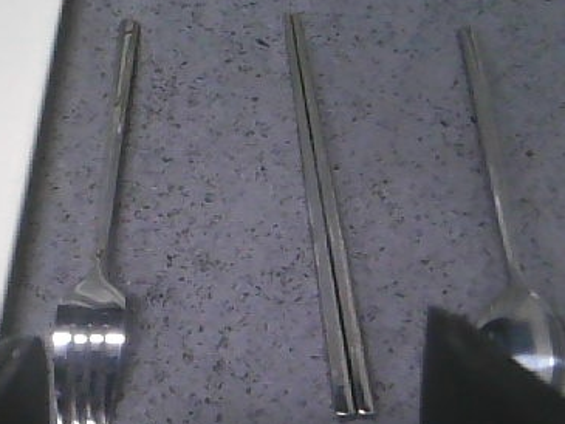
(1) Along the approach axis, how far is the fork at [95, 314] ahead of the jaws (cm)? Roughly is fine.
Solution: Approx. 14cm.
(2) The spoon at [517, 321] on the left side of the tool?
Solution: Nope
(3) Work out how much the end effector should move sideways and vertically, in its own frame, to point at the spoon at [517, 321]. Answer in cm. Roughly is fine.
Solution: The gripper should go 10cm to the right and 8cm down.
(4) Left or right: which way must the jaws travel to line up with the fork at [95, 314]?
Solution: Confirmed: left.
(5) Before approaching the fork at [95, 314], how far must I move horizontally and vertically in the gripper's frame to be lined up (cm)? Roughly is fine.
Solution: The in-plane displacement from the gripper axis to the fork at [95, 314] amounts to 5cm to the left and 7cm down.
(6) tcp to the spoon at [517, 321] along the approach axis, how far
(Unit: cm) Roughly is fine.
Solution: I'd say 15cm.
